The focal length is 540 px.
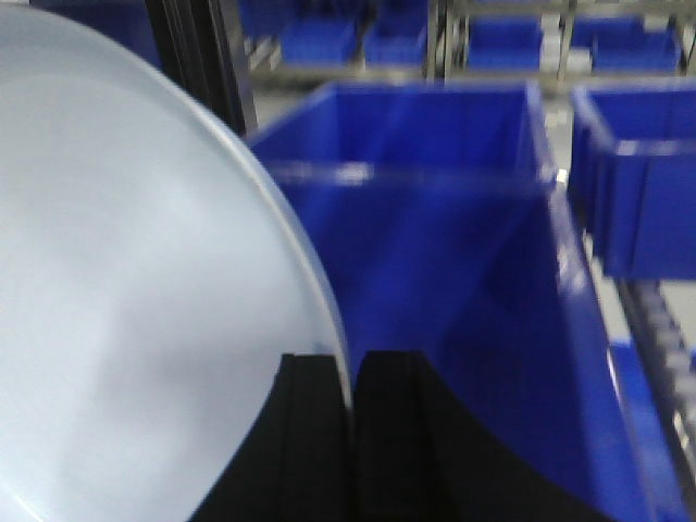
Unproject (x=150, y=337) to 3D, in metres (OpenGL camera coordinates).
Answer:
(-0.054, -0.026, -0.151)

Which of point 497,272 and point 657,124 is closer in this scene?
point 497,272

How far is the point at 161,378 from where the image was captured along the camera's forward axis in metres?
0.153

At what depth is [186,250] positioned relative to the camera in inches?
5.57

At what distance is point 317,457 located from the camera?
0.082 meters

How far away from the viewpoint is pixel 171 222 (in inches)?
5.56

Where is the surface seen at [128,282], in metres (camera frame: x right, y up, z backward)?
(-0.060, -0.011, -0.150)

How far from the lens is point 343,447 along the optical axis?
8.5cm

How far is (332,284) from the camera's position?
0.528 metres

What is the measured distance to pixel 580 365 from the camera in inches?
10.49

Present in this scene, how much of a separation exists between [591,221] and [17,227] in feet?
2.167

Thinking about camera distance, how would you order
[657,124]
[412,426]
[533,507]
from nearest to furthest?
[533,507] → [412,426] → [657,124]

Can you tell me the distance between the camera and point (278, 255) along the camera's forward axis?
0.438 ft

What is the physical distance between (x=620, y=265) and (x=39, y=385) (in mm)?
622

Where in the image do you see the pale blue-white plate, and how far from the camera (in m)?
(132,283), 0.150 m

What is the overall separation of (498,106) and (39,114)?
77.9cm

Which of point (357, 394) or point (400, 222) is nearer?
point (357, 394)

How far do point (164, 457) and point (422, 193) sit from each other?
0.344 metres
